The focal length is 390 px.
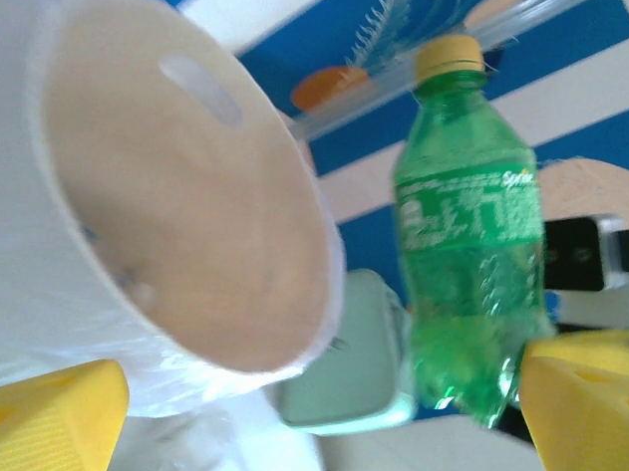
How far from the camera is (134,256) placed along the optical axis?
0.464 m

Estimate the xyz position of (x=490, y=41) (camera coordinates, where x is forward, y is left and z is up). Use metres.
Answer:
(0.723, -0.330, 0.364)

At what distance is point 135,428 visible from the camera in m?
0.454

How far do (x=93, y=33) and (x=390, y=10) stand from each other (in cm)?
52.6

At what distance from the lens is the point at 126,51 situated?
286mm

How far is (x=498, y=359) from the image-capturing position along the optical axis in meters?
0.146

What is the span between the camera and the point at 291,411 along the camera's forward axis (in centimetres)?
67.0

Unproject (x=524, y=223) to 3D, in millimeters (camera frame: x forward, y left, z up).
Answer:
(151, -82, 5)

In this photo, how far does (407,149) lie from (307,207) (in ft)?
0.682

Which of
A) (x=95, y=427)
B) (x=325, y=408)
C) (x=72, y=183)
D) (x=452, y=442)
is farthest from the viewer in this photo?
(x=452, y=442)

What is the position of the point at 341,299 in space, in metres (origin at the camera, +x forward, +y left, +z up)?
(0.330, -0.023, -0.054)

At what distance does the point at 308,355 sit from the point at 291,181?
18.0 centimetres

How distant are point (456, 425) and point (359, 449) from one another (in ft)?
0.657

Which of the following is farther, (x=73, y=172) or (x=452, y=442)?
(x=452, y=442)

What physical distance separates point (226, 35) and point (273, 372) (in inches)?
21.23

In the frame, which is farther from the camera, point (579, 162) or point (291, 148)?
point (579, 162)

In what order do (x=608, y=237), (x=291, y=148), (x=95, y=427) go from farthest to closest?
(x=291, y=148)
(x=608, y=237)
(x=95, y=427)

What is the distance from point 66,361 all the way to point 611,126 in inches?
31.14

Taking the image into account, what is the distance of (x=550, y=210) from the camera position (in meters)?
0.665

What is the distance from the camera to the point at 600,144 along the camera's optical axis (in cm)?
63.9

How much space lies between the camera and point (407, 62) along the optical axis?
30.21 inches

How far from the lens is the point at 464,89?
169mm

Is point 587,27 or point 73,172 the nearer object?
point 73,172
